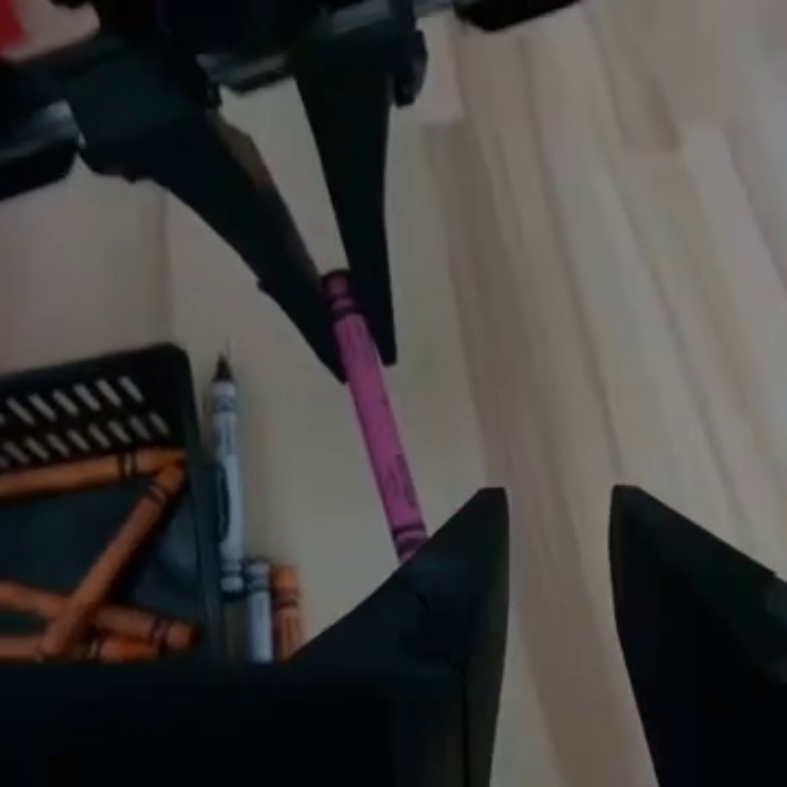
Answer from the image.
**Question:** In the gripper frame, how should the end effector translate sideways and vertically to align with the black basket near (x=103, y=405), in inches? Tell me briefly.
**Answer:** Move 5.4 inches to the left and 1.1 inches down.

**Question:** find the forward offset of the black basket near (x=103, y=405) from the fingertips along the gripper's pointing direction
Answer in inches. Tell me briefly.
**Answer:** 4.7 inches ahead.

